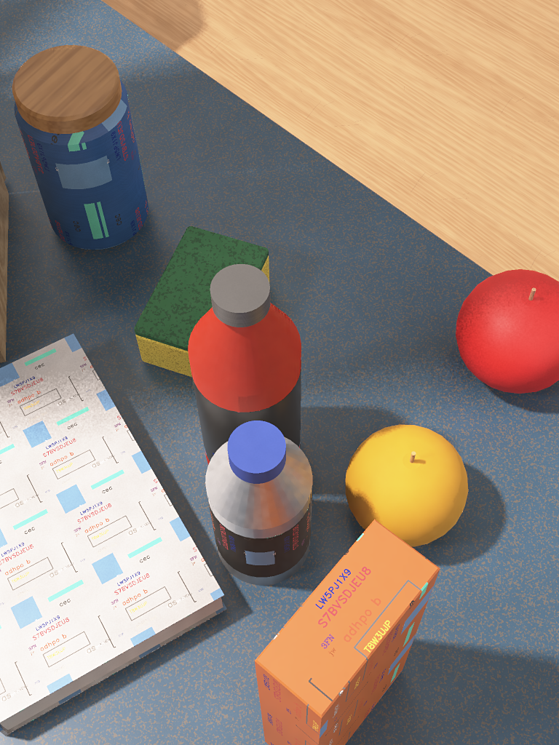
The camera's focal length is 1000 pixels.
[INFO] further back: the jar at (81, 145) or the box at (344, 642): The jar.
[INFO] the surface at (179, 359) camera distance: 26.3 inches.
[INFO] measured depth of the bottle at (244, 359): 20.5 inches.
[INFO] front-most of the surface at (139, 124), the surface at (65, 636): The surface at (65, 636).
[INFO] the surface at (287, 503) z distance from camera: 20.9 inches.
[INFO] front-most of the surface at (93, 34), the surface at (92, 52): The surface at (92, 52).
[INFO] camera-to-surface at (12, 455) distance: 24.7 inches.
